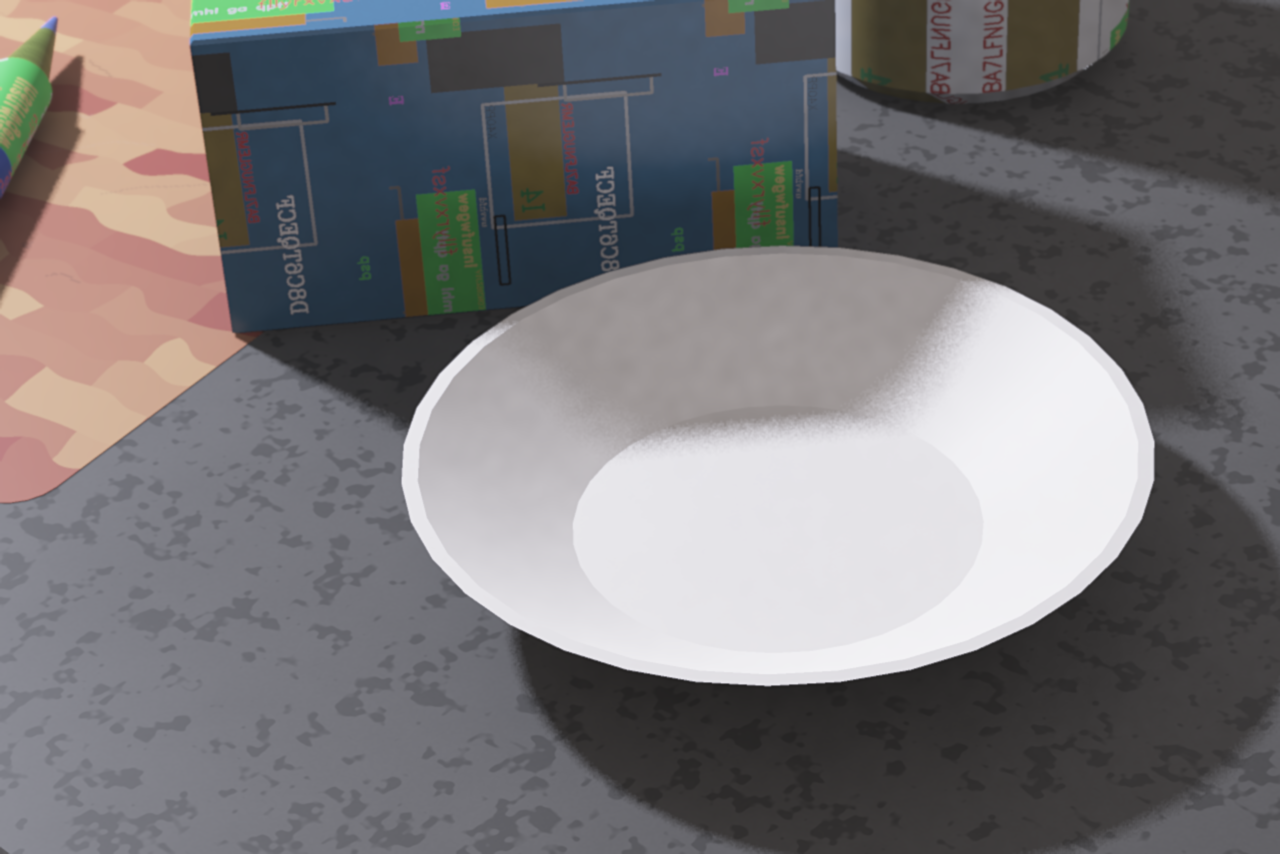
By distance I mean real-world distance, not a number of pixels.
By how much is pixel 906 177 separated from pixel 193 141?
0.572 ft

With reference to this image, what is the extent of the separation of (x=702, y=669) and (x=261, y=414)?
0.489ft

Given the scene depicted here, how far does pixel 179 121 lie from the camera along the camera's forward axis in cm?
73.6

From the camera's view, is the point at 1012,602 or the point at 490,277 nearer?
the point at 1012,602

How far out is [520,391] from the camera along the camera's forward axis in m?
0.603

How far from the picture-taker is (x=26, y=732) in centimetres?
54.8

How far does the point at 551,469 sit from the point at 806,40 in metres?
0.109

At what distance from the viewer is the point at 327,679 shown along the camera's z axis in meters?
0.557

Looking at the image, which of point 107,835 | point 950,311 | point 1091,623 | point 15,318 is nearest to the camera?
point 107,835

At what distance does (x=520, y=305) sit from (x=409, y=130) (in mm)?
51

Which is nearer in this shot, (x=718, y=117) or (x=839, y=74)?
(x=718, y=117)

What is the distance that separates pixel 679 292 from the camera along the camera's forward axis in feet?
2.052

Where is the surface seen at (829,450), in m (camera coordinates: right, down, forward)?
(0.038, 0.005, 0.603)

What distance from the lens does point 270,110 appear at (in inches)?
24.57

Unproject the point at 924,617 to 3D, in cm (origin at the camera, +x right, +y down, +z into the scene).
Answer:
(5.3, 3.6, 55.6)

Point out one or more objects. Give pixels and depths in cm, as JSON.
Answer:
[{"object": "plate", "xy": [778, 465], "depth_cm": 59.9}]

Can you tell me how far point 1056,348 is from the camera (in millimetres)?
599

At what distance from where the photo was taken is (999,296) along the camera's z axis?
612mm
